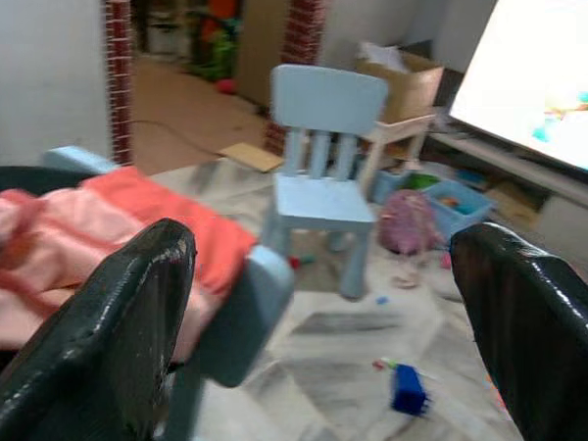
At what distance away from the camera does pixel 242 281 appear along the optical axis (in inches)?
15.00

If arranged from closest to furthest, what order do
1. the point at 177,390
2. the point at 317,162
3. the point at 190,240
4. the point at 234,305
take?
the point at 190,240
the point at 234,305
the point at 177,390
the point at 317,162

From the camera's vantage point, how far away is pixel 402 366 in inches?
43.11

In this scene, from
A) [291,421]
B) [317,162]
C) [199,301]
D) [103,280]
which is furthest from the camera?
[317,162]

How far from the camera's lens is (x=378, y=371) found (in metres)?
1.131

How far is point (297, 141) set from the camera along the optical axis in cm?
134.9

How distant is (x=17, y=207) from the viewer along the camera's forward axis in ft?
0.992

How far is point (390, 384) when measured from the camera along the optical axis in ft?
3.617

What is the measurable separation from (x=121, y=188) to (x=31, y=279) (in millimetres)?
151

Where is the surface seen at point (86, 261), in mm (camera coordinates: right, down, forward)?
(-153, 30, 294)

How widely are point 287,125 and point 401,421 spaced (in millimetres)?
923

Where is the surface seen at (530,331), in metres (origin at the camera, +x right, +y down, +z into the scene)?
(0.042, 0.020, 0.072)

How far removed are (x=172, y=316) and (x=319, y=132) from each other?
129.7 centimetres

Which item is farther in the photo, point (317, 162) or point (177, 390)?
point (317, 162)

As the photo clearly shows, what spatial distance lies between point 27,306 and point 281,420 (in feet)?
2.699

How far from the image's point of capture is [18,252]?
0.281m

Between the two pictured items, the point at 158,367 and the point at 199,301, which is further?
the point at 199,301

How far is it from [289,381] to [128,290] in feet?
3.483

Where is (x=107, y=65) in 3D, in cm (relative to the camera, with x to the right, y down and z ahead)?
(-57.5, -47.9, 121.7)

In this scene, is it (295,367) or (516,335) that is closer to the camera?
(516,335)

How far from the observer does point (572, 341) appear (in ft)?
0.206

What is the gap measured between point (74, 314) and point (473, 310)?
81mm

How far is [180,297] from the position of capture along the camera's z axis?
9.3cm
